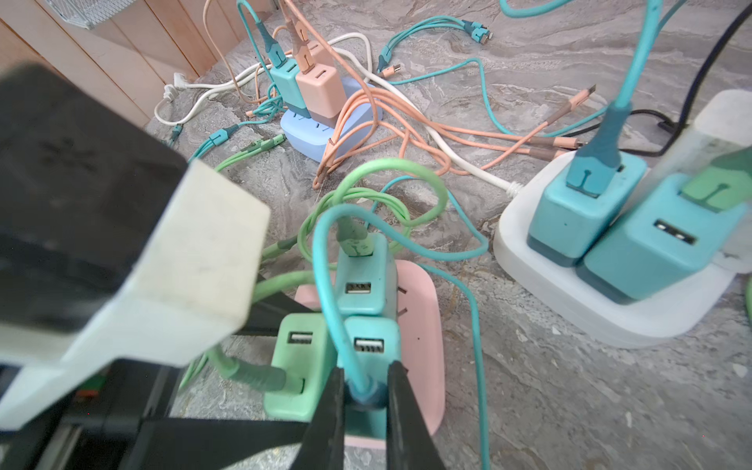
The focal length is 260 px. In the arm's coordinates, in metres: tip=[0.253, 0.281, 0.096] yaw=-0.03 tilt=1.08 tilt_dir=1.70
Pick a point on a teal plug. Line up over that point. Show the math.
Teal plug: pixel (371, 402)
Where the gripper would land: (354, 379)
Offset right in the picture ~ 0.007 m
Offset up in the picture ~ -0.007 m
Picture right, in the arm's axes = (cos(yaw), sin(yaw)) = (cos(-0.03), sin(-0.03)) = (1.000, -0.030)
Picture up, in the arm's axes = (-sin(yaw), cos(yaw)) = (0.030, 1.000)
Move = offset right * picture right + offset up * picture up = 0.007 * (1.000, -0.030) + (-0.007) * (0.030, 1.000) = (0.007, -0.007) m
New position = tip + move = (0.253, 0.281) + (0.007, -0.007) = (0.260, 0.274) m
Length of the move = sqrt(0.007**2 + (-0.007)**2) = 0.010 m
Already lined up (within 0.02 m)? 0.010 < 0.02, so yes
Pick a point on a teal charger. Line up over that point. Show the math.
Teal charger: pixel (368, 346)
Where the gripper would land: (354, 379)
Offset right in the picture ~ 0.005 m
Offset up in the picture ~ 0.011 m
Picture right, in the arm's axes = (cos(yaw), sin(yaw)) = (cos(-0.03), sin(-0.03)) = (1.000, -0.030)
Picture up, in the arm's axes = (-sin(yaw), cos(yaw)) = (0.030, 1.000)
Move = offset right * picture right + offset up * picture up = 0.005 * (1.000, -0.030) + 0.011 * (0.030, 1.000) = (0.005, 0.011) m
New position = tip + move = (0.253, 0.281) + (0.005, 0.011) = (0.258, 0.292) m
Length of the move = sqrt(0.005**2 + 0.011**2) = 0.012 m
Already lined up (within 0.02 m)? 0.012 < 0.02, so yes
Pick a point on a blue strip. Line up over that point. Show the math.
Blue strip: pixel (302, 140)
Where the gripper would land: (354, 379)
Offset right in the picture ~ -0.073 m
Offset up in the picture ~ 0.216 m
Picture right, in the arm's axes = (cos(yaw), sin(yaw)) = (cos(-0.03), sin(-0.03)) = (1.000, -0.030)
Picture up, in the arm's axes = (-sin(yaw), cos(yaw)) = (0.030, 1.000)
Move = offset right * picture right + offset up * picture up = -0.073 * (1.000, -0.030) + 0.216 * (0.030, 1.000) = (-0.067, 0.218) m
New position = tip + move = (0.253, 0.281) + (-0.067, 0.218) = (0.186, 0.499) m
Length of the move = sqrt((-0.067)**2 + 0.218**2) = 0.228 m
Already lined up (within 0.02 m)? 0.228 >= 0.02, so no
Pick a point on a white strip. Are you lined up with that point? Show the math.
White strip: pixel (610, 325)
Where the gripper would land: (354, 379)
Offset right in the picture ~ 0.115 m
Offset up in the picture ~ 0.024 m
Picture right, in the arm's axes = (cos(yaw), sin(yaw)) = (cos(-0.03), sin(-0.03)) = (1.000, -0.030)
Picture up, in the arm's axes = (-sin(yaw), cos(yaw)) = (0.030, 1.000)
Move = offset right * picture right + offset up * picture up = 0.115 * (1.000, -0.030) + 0.024 * (0.030, 1.000) = (0.116, 0.021) m
New position = tip + move = (0.253, 0.281) + (0.116, 0.021) = (0.369, 0.302) m
Length of the move = sqrt(0.116**2 + 0.021**2) = 0.118 m
Lined up (within 0.02 m)? 0.118 >= 0.02, so no
